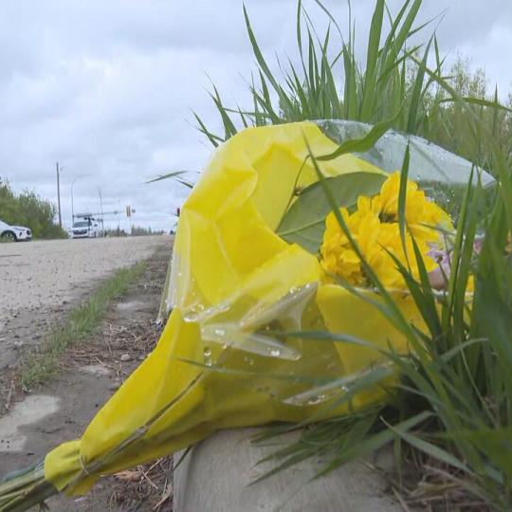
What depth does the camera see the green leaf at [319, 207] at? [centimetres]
Looks like 100.1 cm.

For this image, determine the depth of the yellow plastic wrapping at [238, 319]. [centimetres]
The depth is 91.3 cm.

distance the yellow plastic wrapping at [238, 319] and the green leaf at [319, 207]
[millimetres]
I'd say 148 mm.

